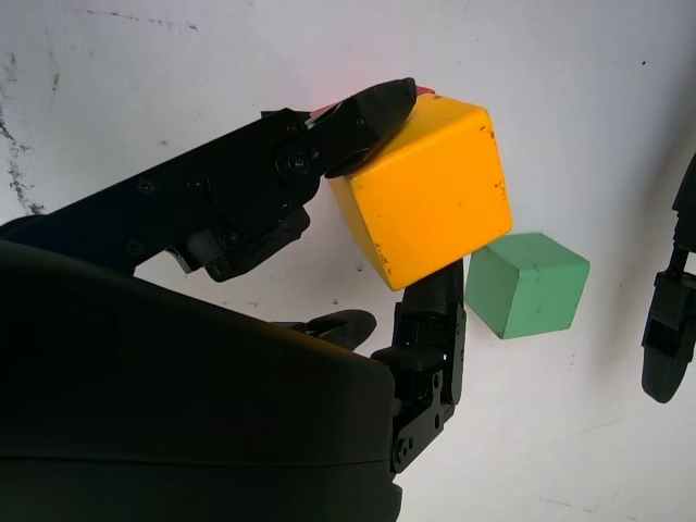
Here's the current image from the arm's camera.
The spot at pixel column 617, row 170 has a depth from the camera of 279 mm.
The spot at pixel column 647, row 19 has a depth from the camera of 236 mm.
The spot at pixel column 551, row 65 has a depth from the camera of 232 mm.
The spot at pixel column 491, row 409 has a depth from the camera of 353 mm.
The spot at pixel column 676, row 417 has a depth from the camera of 458 mm.
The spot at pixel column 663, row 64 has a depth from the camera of 253 mm.
